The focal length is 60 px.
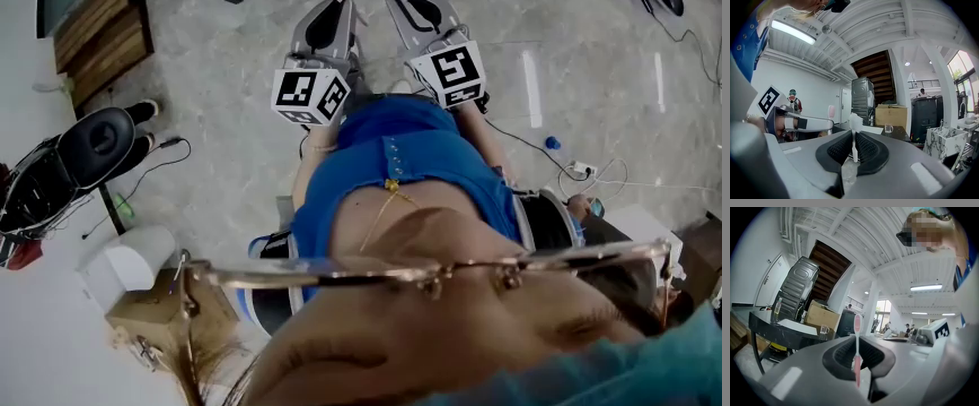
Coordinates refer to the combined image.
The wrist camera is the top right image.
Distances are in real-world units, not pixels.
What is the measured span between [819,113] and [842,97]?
1596 millimetres

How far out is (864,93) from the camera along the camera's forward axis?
4.839 feet

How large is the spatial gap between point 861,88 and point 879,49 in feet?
4.056

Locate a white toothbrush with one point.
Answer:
(855,154)

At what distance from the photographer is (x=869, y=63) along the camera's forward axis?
1855 millimetres

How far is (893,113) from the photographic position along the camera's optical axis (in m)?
0.828

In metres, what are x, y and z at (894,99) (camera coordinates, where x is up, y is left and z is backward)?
(0.051, -1.927, -2.553)

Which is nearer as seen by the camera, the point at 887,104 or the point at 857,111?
the point at 857,111

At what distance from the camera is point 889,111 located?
0.868 m

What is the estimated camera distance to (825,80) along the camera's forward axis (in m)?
2.658

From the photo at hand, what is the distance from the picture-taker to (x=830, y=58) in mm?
1821

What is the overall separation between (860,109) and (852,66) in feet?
5.282

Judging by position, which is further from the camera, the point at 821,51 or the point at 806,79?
the point at 806,79

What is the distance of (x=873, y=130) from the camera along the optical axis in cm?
72.6

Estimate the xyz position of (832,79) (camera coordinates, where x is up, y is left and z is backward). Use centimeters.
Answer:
(104.7, 111.6, -274.7)

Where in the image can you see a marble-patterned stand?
[943, 142]

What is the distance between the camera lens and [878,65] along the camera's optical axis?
1768 millimetres

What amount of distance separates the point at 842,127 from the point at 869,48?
6.429 ft

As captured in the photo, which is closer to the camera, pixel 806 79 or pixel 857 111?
pixel 857 111
